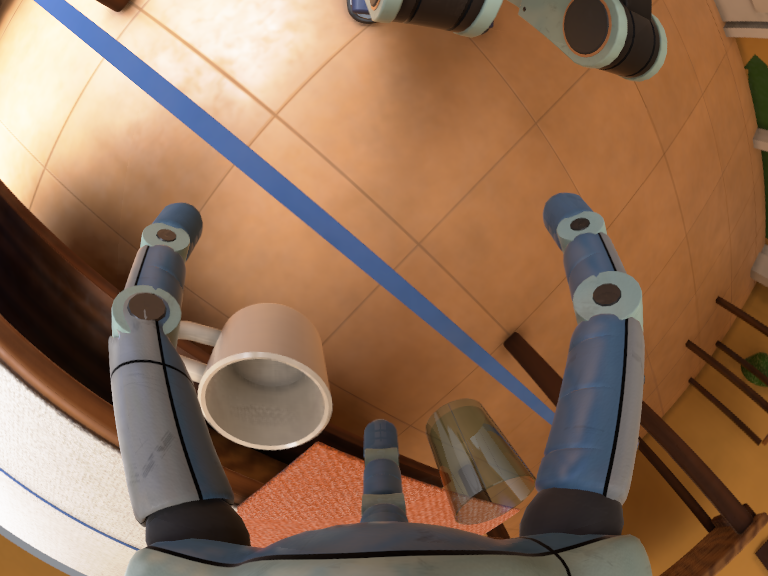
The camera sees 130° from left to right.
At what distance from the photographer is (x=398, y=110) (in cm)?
54.2

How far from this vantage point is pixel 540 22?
28.3 cm

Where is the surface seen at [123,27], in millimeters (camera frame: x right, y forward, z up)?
(-469, 351, 469)

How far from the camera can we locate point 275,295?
638 mm

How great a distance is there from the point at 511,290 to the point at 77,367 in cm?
86.4

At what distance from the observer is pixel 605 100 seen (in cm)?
60.0

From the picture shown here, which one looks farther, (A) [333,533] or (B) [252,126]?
(B) [252,126]

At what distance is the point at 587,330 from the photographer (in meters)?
0.06

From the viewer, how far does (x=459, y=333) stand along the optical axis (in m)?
0.23

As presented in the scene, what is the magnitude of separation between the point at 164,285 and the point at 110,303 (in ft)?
1.27

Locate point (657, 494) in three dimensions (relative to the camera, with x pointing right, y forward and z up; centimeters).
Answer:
(149.9, 118.3, -113.2)

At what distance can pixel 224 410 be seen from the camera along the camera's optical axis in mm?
174

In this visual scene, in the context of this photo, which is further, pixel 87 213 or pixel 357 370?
pixel 357 370

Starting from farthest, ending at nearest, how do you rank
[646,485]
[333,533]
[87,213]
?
1. [646,485]
2. [87,213]
3. [333,533]

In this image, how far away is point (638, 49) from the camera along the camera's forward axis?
20.4 cm

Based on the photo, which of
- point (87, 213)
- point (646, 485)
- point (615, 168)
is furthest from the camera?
point (646, 485)

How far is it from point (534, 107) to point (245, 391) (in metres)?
0.70

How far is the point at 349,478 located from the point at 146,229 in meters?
0.28

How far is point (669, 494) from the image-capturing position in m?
1.13

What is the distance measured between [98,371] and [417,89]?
0.69 m

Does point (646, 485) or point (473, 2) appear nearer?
point (473, 2)

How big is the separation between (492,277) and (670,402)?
5.549 ft

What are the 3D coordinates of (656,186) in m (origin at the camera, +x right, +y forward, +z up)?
(0.792, 0.733, 0.295)
